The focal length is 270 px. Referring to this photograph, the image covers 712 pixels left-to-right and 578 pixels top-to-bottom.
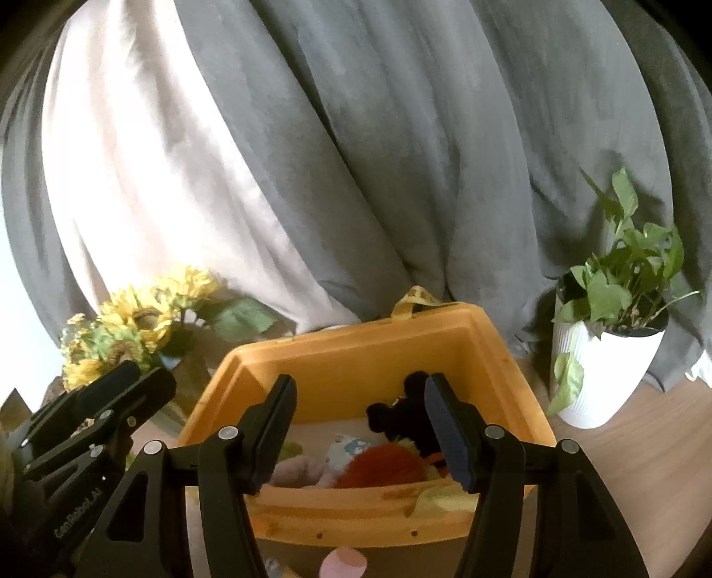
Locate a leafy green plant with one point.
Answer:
(623, 276)

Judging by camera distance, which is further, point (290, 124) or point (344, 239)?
point (344, 239)

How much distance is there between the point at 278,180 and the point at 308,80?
124mm

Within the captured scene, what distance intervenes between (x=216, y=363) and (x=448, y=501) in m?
0.34

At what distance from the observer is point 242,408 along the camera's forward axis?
0.27 m

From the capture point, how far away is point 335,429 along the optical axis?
1.038 ft

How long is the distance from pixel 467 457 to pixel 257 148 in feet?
1.07

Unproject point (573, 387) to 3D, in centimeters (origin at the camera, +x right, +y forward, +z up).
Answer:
(17.8, 17.0, -6.9)

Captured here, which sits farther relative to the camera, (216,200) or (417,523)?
(216,200)

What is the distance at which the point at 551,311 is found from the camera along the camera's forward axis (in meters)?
0.34

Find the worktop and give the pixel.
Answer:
(623, 445)

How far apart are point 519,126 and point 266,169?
311 mm

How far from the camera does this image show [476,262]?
11.13 inches

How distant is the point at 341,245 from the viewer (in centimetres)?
31.3

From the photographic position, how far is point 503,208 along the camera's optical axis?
230mm

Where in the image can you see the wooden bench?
(645, 445)

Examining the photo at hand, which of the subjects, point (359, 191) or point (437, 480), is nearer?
point (437, 480)

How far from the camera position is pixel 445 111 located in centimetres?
20.5

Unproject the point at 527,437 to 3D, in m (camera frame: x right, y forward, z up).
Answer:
(0.102, 0.131, -0.081)

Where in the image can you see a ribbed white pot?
(601, 374)

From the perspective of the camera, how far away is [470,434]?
0.07 m
